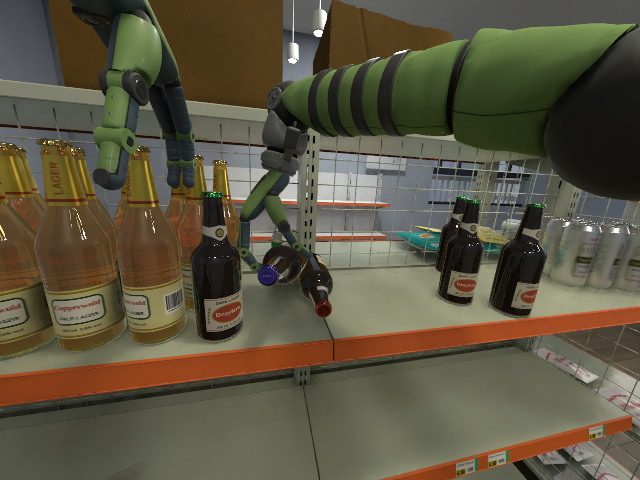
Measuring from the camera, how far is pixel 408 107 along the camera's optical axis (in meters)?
0.227

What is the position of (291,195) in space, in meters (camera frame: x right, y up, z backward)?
(-0.356, 0.556, -2.897)

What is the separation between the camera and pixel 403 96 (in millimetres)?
224

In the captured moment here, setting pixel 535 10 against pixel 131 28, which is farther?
pixel 535 10

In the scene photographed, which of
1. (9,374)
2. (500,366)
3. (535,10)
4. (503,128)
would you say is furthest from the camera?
(535,10)

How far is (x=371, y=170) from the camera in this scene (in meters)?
3.092

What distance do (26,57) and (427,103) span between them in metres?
3.357

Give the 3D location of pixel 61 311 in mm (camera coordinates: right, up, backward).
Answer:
(-328, -91, -294)

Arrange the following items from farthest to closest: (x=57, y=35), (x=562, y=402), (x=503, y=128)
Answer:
(x=562, y=402), (x=57, y=35), (x=503, y=128)

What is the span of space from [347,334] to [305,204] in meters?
0.312

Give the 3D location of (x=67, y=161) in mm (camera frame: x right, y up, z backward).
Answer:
(-308, 96, -283)

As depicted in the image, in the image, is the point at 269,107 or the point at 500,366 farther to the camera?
the point at 500,366

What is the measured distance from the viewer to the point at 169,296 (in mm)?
331

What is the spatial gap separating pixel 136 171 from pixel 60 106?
352 mm

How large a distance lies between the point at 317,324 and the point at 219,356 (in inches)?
6.21

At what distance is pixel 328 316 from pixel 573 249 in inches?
26.50

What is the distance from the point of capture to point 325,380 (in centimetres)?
71.0

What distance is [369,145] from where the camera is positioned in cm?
72.3

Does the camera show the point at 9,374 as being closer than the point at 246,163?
Yes

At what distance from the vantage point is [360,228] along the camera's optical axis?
3209 millimetres

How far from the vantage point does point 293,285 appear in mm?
549

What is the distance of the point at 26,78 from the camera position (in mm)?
1922

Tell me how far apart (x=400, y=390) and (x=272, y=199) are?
0.677 metres
